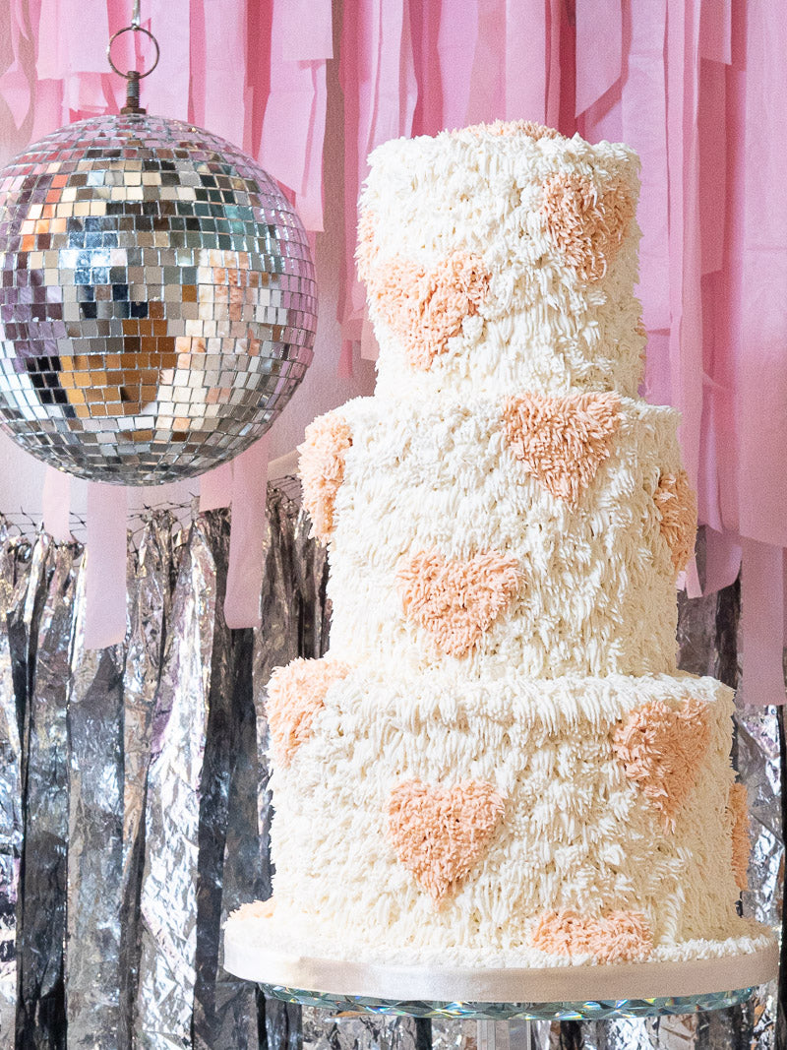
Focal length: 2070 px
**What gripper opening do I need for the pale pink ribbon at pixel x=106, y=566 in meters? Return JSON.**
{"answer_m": 0.03}

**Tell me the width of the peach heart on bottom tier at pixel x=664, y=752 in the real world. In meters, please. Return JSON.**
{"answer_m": 0.07}

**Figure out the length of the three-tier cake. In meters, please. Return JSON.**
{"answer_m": 0.50}

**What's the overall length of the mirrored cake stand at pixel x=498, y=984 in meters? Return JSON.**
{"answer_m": 0.31}

